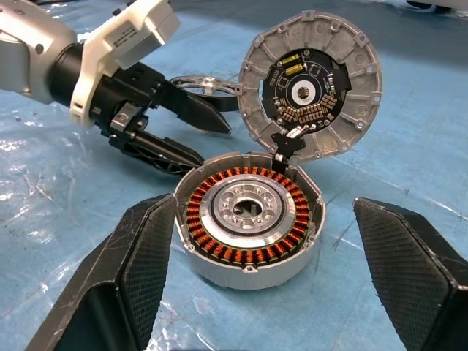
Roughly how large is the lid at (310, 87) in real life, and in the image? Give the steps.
Actual span ≈ 9.2 cm
Opposite edges: (245, 122), (376, 54)
Span in the image = √((376 - 245)² + (122 - 54)²) = 148 px
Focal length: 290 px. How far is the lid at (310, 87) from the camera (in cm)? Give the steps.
Distance from the camera = focal length × actual span / span in the image = 290 × 9.2 / 148 = 18.0 cm
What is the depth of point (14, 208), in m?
0.233
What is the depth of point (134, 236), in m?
0.072
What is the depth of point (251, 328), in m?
0.159
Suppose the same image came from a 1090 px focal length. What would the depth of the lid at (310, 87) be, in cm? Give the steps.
Distance from the camera = focal length × actual span / span in the image = 1090 × 9.2 / 148 = 67.8 cm
